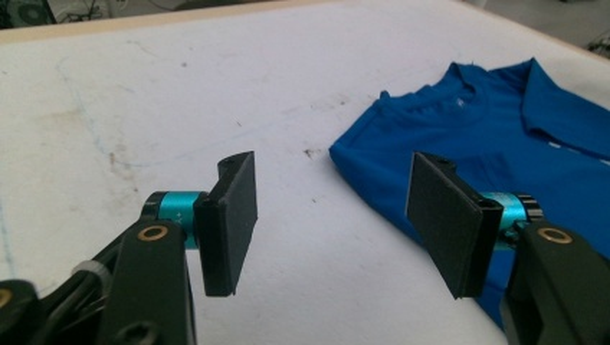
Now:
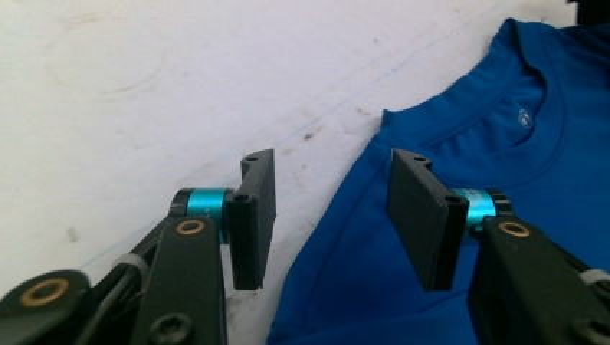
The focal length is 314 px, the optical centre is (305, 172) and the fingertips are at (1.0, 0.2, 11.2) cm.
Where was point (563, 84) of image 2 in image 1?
[488, 92]
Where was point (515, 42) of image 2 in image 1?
[458, 74]
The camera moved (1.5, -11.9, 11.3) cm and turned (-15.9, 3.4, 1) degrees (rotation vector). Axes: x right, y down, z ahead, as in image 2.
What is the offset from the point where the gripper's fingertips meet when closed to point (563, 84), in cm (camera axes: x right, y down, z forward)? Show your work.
Match in image 1: (488, 92)
Lens distortion: small
With the camera's turn undone = (488, 92) rotated by (15.9, -3.4, -1) degrees = (481, -9)
Parallax in y = -9 − 84 = -93 px
Pixels from centre = -9 − 172 = -181 px
Depth = (focal length × move down − pixels from centre × move ahead) ÷ parallax = (314 × (-11.9) − (-181) × 11.3) ÷ (-93) = (-3736.6 − (-2045.3)) ÷ (-93) = -1691.3 ÷ (-93) = 18.2 cm
Right of the camera ≈ 15.2 cm
Down from the camera ≈ -5.2 cm
From the fingertips = (right, down, depth) − fingertips = (15.2, -5.2, 18.2) − (1.0, 0.2, 11.2) = (14.2, -5.4, 7.0) cm
Is that point where the fingertips would close? no
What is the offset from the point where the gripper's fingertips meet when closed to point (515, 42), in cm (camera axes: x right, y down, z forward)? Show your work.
Match in image 1: (458, 74)
Lens distortion: small
With the camera's turn undone = (458, 74) rotated by (15.9, -3.4, -1) degrees = (452, -32)
Parallax in y = -32 − 42 = -74 px
Pixels from centre = -32 − 172 = -204 px
Depth = (focal length × move down − pixels from centre × move ahead) ÷ parallax = (314 × (-11.9) − (-204) × 11.3) ÷ (-74) = (-3736.6 − (-2305.2)) ÷ (-74) = -1431.4 ÷ (-74) = 19.3 cm
Right of the camera ≈ 13.1 cm
Down from the camera ≈ -8.1 cm
From the fingertips = (right, down, depth) − fingertips = (13.1, -8.1, 19.3) − (1.0, 0.2, 11.2) = (12.1, -8.3, 8.1) cm
Is that point where the fingertips would close? no
